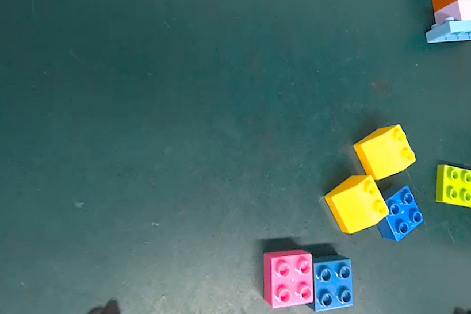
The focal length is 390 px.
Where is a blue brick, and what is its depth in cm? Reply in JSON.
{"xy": [402, 220], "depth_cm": 30.9}
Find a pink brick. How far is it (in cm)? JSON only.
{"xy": [287, 268], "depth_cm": 26.9}
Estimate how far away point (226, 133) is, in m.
0.28
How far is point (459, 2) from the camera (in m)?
0.34
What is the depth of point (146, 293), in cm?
25.2
